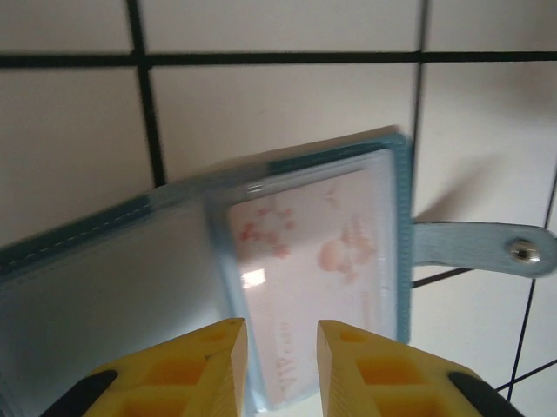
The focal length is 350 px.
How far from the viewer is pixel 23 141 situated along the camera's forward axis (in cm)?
9.0

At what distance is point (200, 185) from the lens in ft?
0.366

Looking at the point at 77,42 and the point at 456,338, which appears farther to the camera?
the point at 456,338

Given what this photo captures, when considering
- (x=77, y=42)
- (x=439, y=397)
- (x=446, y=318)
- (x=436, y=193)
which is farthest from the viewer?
(x=446, y=318)

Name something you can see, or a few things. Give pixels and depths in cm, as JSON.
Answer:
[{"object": "pale credit card", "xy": [305, 270], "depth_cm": 13.1}, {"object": "card holder", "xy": [218, 261], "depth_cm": 12.0}]

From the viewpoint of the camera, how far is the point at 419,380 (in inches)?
2.48

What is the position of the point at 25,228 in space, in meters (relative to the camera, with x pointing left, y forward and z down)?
(0.071, 0.096, 0.005)

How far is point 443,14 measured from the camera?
5.03 inches

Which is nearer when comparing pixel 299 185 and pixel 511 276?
pixel 299 185

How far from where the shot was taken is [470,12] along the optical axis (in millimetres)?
132

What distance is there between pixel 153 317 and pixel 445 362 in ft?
0.297

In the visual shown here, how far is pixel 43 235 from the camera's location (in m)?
0.098

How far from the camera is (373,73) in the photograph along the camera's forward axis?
0.407ft

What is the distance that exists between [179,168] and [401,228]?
0.314 ft

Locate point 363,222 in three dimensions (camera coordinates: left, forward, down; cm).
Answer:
(-3.5, 13.9, 0.5)

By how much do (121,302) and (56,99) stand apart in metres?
0.064

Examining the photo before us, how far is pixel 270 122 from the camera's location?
0.115m

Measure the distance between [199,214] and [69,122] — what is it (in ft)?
0.148
